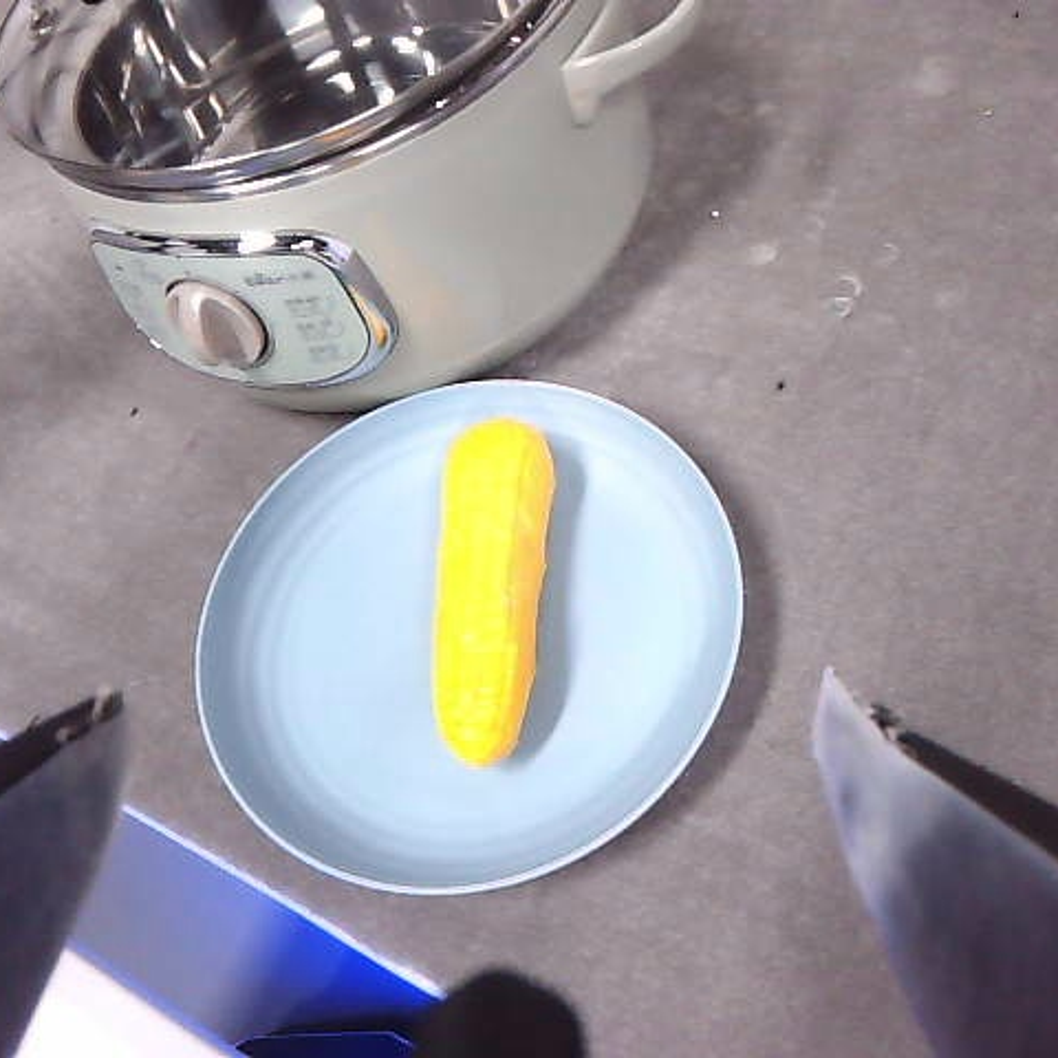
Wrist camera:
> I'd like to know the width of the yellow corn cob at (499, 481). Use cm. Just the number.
3.6
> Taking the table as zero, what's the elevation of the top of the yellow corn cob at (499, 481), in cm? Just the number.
4.0
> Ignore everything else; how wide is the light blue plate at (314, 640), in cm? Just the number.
20.2
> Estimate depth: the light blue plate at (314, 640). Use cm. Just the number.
39.0
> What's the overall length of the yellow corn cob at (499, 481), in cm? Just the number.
13.0
